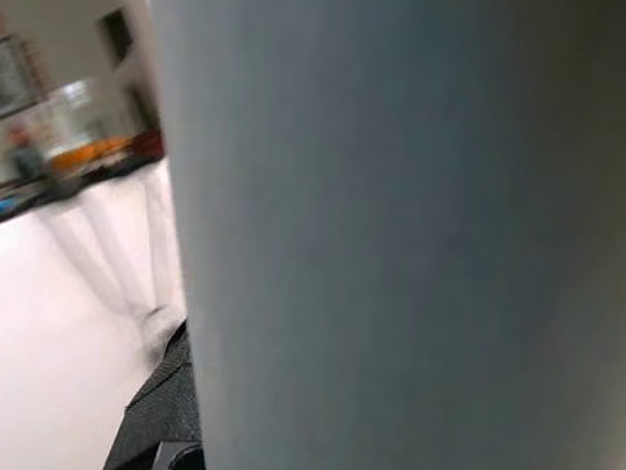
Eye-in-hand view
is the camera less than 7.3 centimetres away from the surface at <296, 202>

Yes.

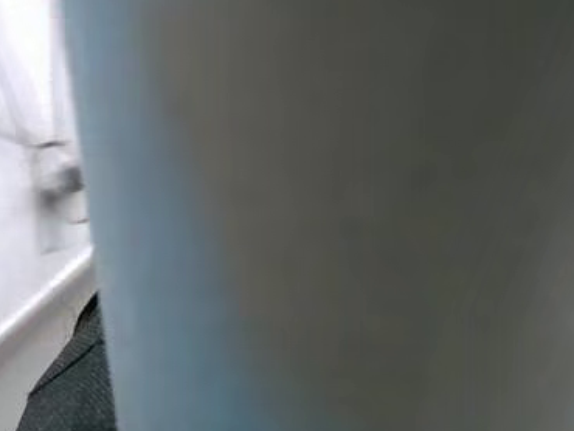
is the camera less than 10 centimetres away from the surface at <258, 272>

Yes.

